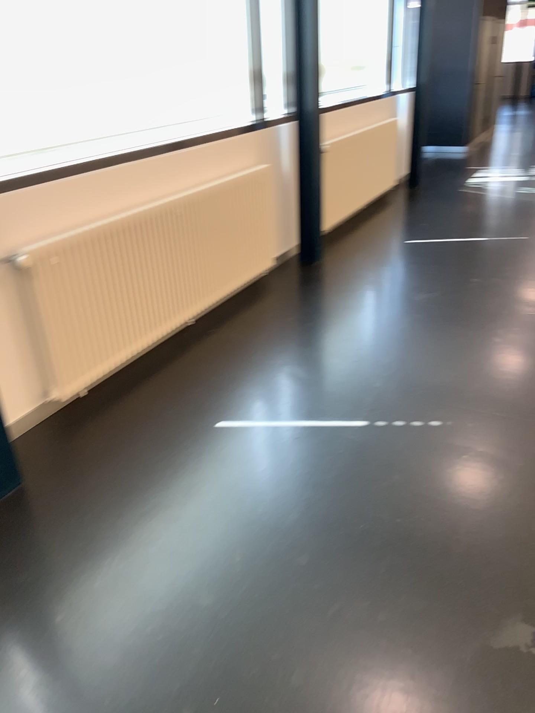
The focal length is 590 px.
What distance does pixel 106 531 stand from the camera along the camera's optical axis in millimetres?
2154

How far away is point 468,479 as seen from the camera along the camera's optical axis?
2.34 m

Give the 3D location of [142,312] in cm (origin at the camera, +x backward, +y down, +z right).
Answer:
(-330, -20, -69)

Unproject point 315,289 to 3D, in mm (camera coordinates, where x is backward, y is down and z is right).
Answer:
(-4332, -431, 354)

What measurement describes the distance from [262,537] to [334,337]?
67.0 inches

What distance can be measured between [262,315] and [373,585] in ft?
7.53

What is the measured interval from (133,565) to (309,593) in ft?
1.97

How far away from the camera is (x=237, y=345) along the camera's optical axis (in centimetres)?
353

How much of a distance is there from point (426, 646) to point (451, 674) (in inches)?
3.9

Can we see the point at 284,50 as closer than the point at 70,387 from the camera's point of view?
No

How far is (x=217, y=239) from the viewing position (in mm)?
3896

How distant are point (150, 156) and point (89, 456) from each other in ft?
5.70

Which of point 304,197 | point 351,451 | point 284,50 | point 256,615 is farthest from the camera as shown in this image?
point 304,197

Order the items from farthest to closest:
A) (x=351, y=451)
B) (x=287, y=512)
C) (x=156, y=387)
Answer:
(x=156, y=387) > (x=351, y=451) > (x=287, y=512)

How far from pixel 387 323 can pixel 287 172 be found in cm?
165

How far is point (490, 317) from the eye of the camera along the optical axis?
3.73 m

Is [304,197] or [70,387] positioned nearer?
[70,387]

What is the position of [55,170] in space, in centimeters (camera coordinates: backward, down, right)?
(-280, -84, -99)

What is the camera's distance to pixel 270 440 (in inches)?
104

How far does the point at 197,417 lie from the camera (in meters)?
2.84

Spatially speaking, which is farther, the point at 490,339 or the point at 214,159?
the point at 214,159

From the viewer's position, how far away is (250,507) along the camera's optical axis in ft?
7.37

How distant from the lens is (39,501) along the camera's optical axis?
7.62 feet
